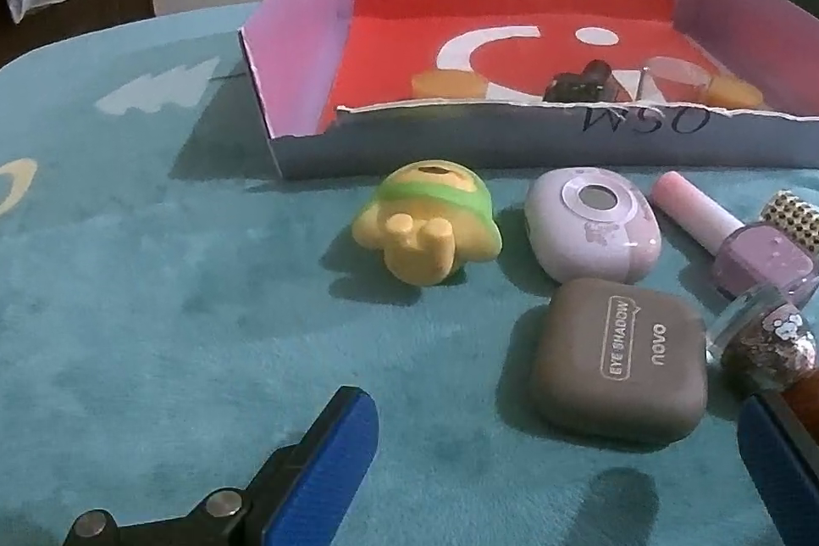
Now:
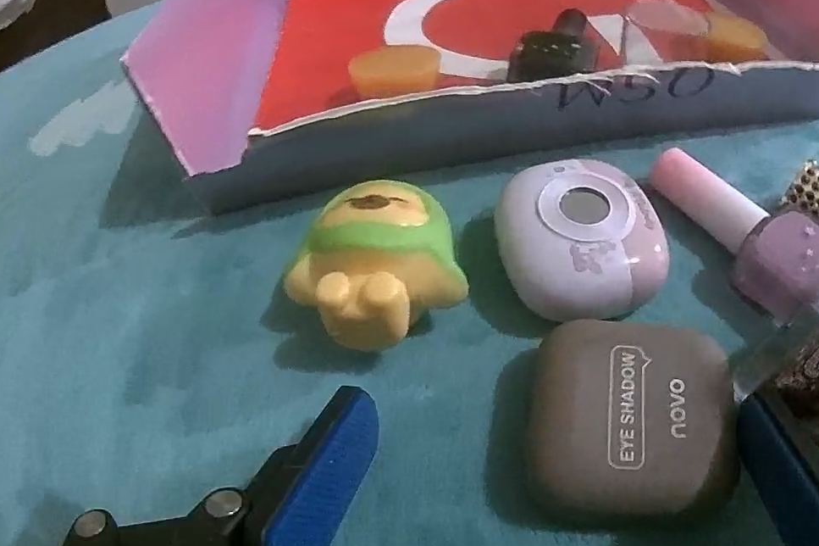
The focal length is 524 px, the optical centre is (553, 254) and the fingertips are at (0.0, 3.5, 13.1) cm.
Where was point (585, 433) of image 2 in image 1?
[584, 352]
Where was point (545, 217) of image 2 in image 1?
[567, 201]
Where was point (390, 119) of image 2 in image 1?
[448, 119]
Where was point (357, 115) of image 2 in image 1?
[426, 109]
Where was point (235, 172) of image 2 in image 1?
[315, 141]
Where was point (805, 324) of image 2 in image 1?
[765, 292]
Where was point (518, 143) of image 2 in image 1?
[545, 157]
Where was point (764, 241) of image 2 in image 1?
[739, 243]
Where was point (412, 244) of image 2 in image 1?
[463, 203]
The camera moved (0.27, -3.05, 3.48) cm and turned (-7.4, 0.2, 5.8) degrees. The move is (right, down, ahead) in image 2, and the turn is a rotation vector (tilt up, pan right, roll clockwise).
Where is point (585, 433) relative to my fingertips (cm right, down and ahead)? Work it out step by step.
Same point in image 1: (584, 352)
Lens distortion: small
With the camera's turn undone = (584, 352) rotated by (7.4, -0.2, -5.8) degrees = (588, 280)
Disparity in y = 280 - 433 = -153 px
Pixels from centre = 280 - 254 = 26 px
Depth = (focal length * move down - pixels from centre * move ahead) / disparity = (524 * (-3.05) - 26 * 3.48) / (-153) = (-1598.2 - 90.48) / (-153) = -1688.68 / (-153) = 11.0 cm
Right of the camera = (x - centre x) * depth / focal length = (585 - 553) * 11.0 / 524 = 0.7 cm
Down from the camera = (y - centre y) * depth / focal length = (433 - 254) * 11.0 / 524 = 3.8 cm
Offset = (right, down, depth) - fingertips = (0.7, 3.8, 11.0) - (0.0, 3.5, 13.1) = (0.7, 0.3, -2.1) cm
Between the fingers? yes
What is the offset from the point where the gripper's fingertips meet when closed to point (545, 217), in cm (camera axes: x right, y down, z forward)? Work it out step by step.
Same point in image 1: (567, 201)
Lens distortion: small
With the camera's turn undone = (567, 201) rotated by (7.4, -0.2, -5.8) degrees = (556, 130)
Disparity in y = 130 - 217 = -87 px
Pixels from centre = 130 - 254 = -124 px
Depth = (focal length * move down - pixels from centre * move ahead) / disparity = (524 * (-3.05) - (-124) * 3.48) / (-87) = (-1598.2 - (-431.52)) / (-87) = -1166.68 / (-87) = 13.4 cm
Right of the camera = (x - centre x) * depth / focal length = (545 - 553) * 13.4 / 524 = -0.2 cm
Down from the camera = (y - centre y) * depth / focal length = (217 - 254) * 13.4 / 524 = -0.9 cm
Offset = (right, down, depth) - fingertips = (-0.2, -0.9, 13.4) - (0.0, 3.5, 13.1) = (-0.2, -4.4, 0.3) cm
Between the fingers? no
